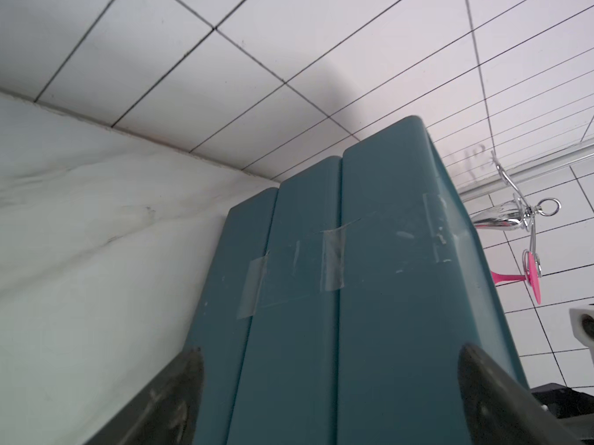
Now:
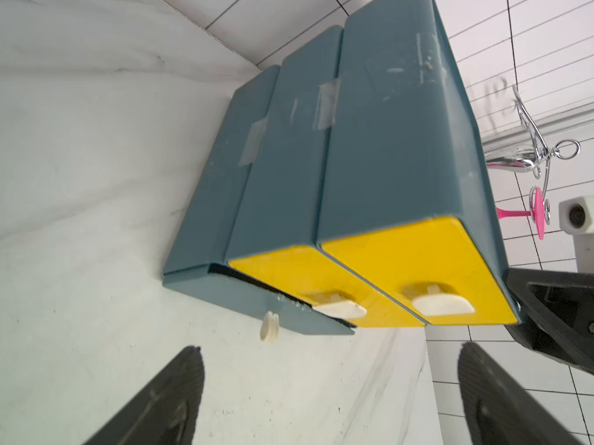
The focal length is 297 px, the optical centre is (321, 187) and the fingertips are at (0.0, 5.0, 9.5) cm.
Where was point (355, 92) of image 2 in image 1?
[363, 250]
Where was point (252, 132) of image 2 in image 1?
[250, 272]
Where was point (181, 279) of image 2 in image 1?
out of view
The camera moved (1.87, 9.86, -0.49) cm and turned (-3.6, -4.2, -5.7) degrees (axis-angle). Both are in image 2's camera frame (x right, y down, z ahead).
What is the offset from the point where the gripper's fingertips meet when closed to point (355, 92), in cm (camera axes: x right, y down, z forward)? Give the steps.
Same point in image 1: (363, 250)
Lens distortion: small
With the camera's turn undone = (363, 250) rotated by (3.6, 4.2, 5.7) degrees = (379, 236)
Disparity in y = 236 - 92 = 144 px
Pixels from centre = 236 - 187 = 49 px
Depth = (focal length * move down - pixels from centre * move ahead) / disparity = (297 * 9.86 - 49 * (-0.49)) / 144 = (2928.42 - (-24.01)) / 144 = 2952.43 / 144 = 20.5 cm
Right of the camera ≈ 2.4 cm
Down from the camera ≈ -6.2 cm
From the fingertips = (right, down, depth) - fingertips = (2.4, -6.2, 20.5) - (0.0, 5.0, 9.5) = (2.4, -11.2, 11.0) cm
If I closed now, would that point be between the fingertips? no
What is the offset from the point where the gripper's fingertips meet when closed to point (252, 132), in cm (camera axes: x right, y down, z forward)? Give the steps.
Same point in image 1: (250, 272)
Lens distortion: small
With the camera's turn undone = (250, 272) rotated by (3.6, 4.2, 5.7) degrees = (267, 245)
Disparity in y = 245 - 132 = 113 px
Pixels from centre = 245 - 187 = 58 px
Depth = (focal length * move down - pixels from centre * move ahead) / disparity = (297 * 9.86 - 58 * (-0.49)) / 113 = (2928.42 - (-28.42)) / 113 = 2956.84 / 113 = 26.2 cm
Right of the camera ≈ -6.2 cm
Down from the camera ≈ -4.6 cm
From the fingertips = (right, down, depth) - fingertips = (-6.2, -4.6, 26.2) - (0.0, 5.0, 9.5) = (-6.2, -9.6, 16.7) cm
If I closed now, would that point be between the fingertips? no
